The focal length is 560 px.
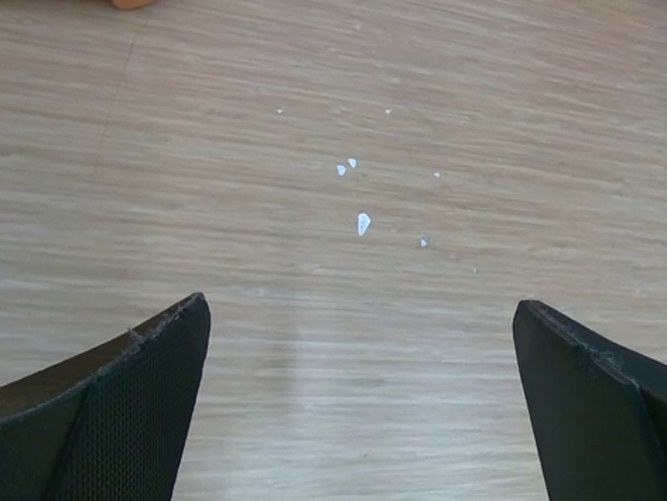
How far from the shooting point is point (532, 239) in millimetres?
420

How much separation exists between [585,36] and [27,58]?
43.7cm

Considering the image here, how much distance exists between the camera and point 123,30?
37.8 centimetres

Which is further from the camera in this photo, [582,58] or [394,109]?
[582,58]

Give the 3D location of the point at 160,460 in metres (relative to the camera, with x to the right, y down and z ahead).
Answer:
(-0.036, 0.043, 0.117)

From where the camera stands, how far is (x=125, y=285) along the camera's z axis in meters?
0.348

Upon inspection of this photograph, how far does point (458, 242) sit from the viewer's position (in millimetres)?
405

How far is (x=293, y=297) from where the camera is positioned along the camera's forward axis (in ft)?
1.214

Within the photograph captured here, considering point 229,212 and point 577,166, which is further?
point 577,166

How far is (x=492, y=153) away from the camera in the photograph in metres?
0.427

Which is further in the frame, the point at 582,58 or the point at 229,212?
the point at 582,58

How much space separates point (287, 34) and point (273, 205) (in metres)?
0.130

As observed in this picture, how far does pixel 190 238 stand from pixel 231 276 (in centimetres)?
3.6

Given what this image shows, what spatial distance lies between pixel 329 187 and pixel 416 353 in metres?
0.130

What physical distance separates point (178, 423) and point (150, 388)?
0.070 feet

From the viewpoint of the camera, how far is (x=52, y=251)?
34.3 cm

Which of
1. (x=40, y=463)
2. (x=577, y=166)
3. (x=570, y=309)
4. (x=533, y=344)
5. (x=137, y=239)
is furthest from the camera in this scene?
(x=577, y=166)

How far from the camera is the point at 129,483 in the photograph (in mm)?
103

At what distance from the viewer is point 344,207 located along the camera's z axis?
0.390 m

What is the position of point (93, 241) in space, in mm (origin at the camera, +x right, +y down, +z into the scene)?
(-145, -6, 349)

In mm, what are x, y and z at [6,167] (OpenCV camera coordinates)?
(-196, -50, 346)

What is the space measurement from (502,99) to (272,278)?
0.773 ft

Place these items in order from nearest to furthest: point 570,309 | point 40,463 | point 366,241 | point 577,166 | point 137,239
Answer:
point 40,463, point 137,239, point 366,241, point 570,309, point 577,166
